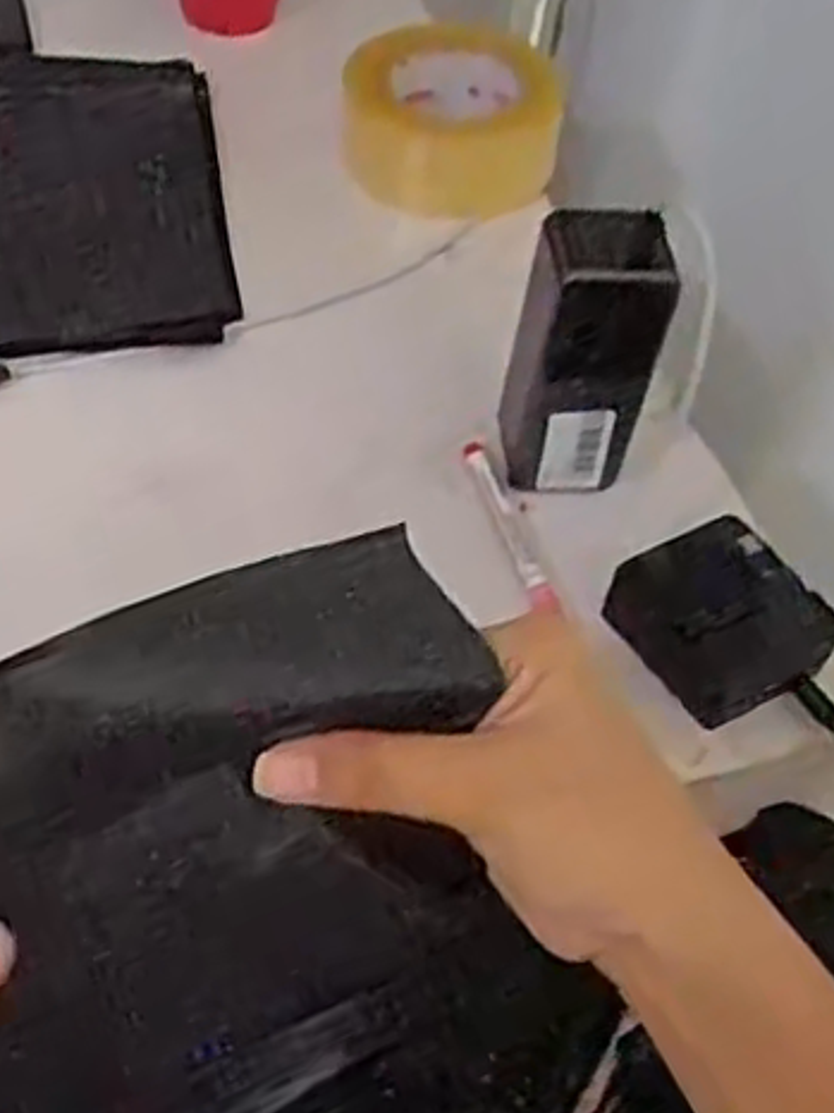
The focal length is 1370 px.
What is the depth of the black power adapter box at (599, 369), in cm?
61.8
